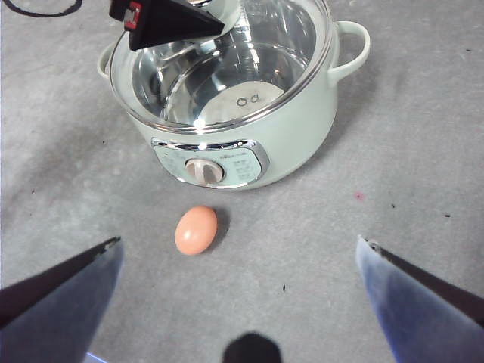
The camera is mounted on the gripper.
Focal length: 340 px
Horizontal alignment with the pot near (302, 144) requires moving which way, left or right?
right
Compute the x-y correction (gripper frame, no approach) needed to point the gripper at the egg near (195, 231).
left: 5.7 centimetres; down: 11.3 centimetres
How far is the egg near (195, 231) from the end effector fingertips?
about 24.6 centimetres
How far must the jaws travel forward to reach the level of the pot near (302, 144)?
about 23.8 centimetres
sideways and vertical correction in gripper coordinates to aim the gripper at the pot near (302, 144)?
right: 5.9 centimetres; down: 2.4 centimetres
